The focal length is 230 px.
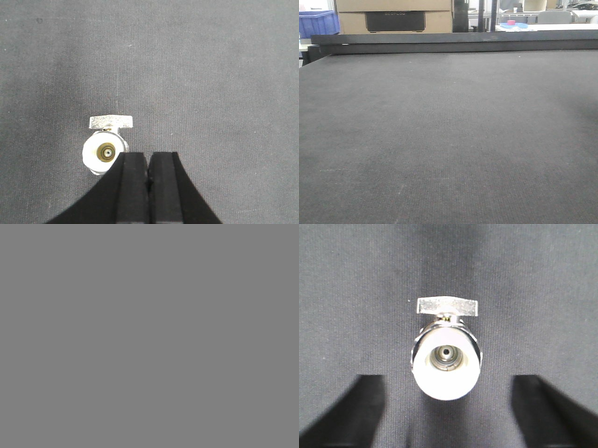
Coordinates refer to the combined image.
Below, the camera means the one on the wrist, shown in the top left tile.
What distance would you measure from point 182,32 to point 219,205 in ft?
0.758

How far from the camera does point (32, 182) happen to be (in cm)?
27.5

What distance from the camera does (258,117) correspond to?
0.303m

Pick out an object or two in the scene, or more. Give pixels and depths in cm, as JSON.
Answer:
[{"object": "valve", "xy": [106, 150], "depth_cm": 21.9}]

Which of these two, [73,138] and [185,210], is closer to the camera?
[185,210]

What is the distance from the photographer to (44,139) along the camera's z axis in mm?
289

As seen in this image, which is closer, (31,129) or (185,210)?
(185,210)

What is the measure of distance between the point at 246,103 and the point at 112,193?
27.5 cm

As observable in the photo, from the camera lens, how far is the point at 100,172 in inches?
8.55

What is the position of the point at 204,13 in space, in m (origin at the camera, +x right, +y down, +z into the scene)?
(0.088, -0.128, 0.337)

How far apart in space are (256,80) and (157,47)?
0.463ft

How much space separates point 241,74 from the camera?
0.317 metres

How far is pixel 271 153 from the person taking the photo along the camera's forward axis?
29.2 cm

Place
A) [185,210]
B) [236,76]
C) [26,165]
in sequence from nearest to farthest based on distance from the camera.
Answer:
[185,210], [26,165], [236,76]

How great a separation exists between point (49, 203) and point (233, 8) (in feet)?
1.175

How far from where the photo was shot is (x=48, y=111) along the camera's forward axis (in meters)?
0.296

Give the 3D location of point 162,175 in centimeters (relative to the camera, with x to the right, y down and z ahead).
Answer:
(0.7, 2.7, 8.6)

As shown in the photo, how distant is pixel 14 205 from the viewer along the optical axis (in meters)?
0.267
